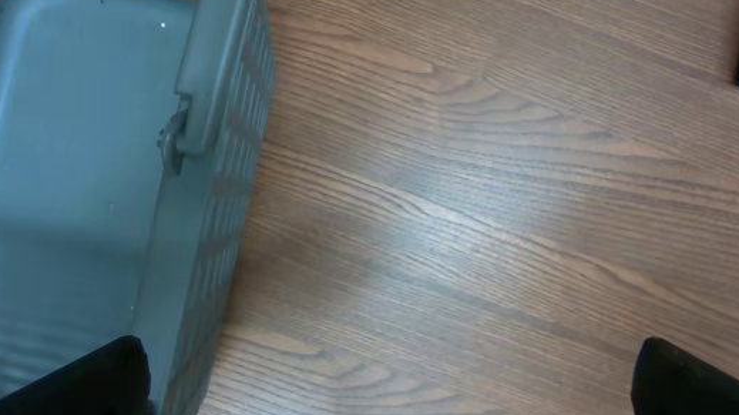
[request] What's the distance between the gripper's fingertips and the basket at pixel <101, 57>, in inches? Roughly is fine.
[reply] Looks like 17 inches.
